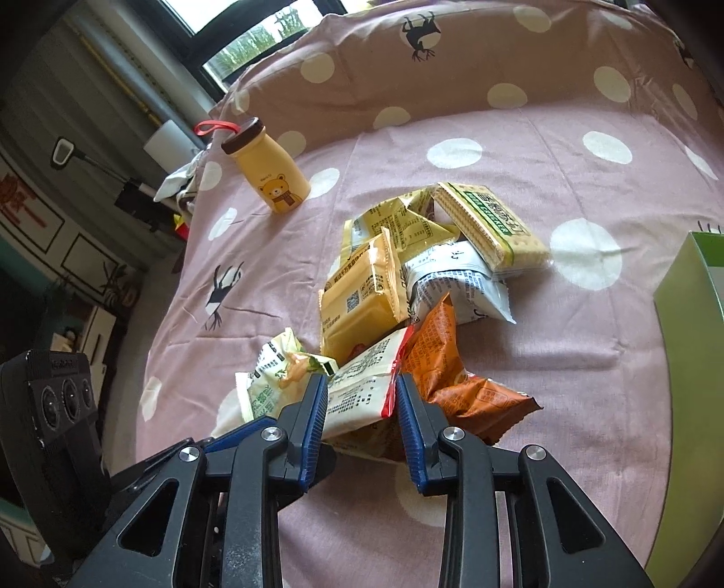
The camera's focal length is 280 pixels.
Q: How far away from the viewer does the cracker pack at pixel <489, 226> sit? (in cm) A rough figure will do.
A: 18 centimeters
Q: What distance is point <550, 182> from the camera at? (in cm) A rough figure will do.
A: 20 centimeters
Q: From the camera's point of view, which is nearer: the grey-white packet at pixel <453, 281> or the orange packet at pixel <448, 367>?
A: The orange packet
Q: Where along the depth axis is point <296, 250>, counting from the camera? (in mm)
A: 310 millimeters
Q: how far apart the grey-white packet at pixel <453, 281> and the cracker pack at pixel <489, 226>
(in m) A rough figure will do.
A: 0.05 meters
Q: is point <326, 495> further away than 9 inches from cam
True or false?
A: False
